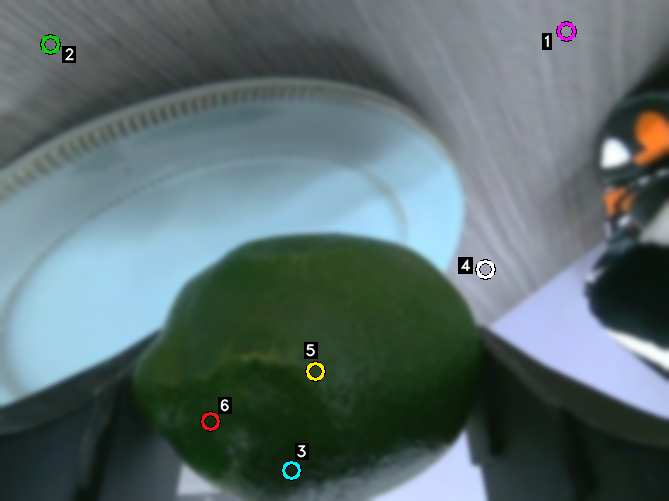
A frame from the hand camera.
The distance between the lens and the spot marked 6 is 8.7 cm.
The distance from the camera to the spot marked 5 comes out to 8.7 cm.
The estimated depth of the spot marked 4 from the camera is 33.2 cm.
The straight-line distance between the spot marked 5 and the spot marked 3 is 1.9 cm.
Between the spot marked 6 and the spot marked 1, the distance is 19.8 cm.
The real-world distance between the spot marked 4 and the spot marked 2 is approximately 27.6 cm.
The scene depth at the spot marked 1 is 20.0 cm.
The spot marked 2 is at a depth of 12.1 cm.
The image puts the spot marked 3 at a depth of 8.8 cm.
